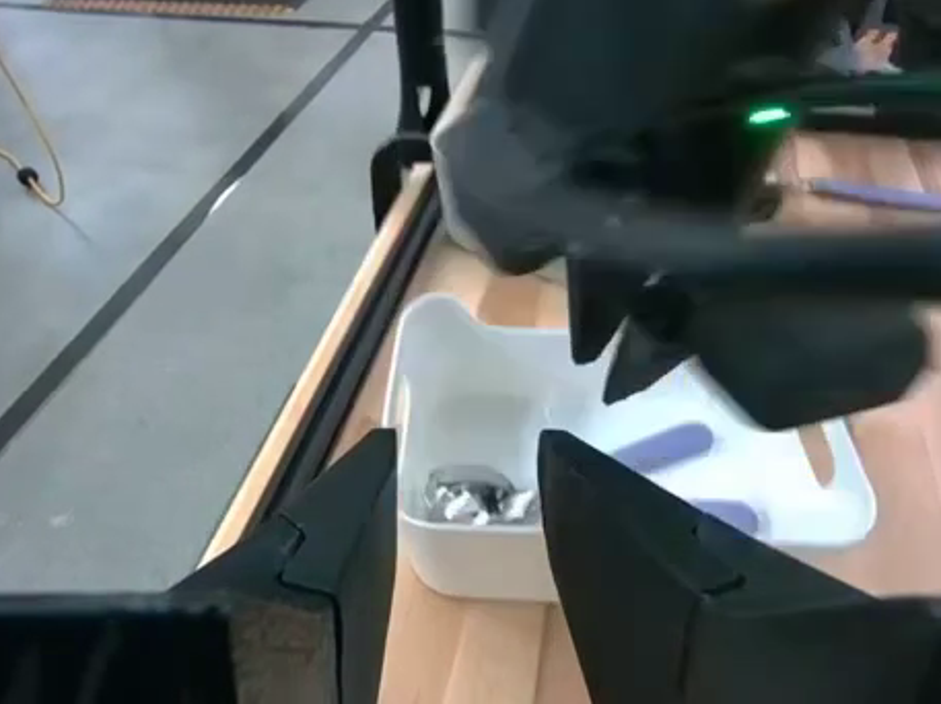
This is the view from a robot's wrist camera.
Along the approach direction, how far must the gripper still advance to reach the white bin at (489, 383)? Report lengths in m. Answer: The forward distance from the fingertips along the gripper's pointing direction to the white bin is 0.250 m.
How far left/right must the TCP travel to sit in line with the white bin? Report lengths in m. Answer: Measured sideways from the fingers, the position of the white bin is 0.034 m right.
